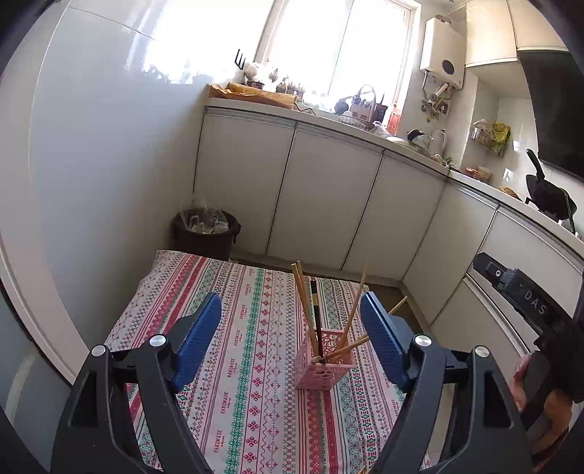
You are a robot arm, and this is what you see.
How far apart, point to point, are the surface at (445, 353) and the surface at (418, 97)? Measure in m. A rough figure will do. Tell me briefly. About 1.75 m.
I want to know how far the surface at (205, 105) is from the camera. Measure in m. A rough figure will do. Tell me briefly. Roughly 0.77 m.
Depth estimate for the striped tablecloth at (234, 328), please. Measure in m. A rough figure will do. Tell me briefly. Approximately 0.42 m.
